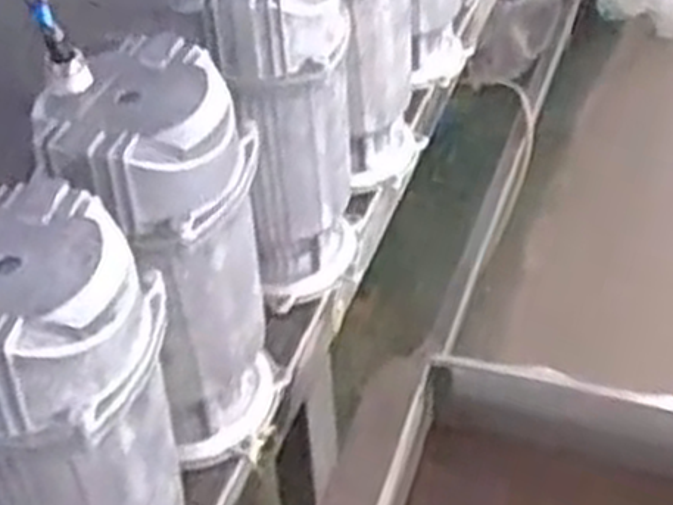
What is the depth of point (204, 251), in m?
0.744
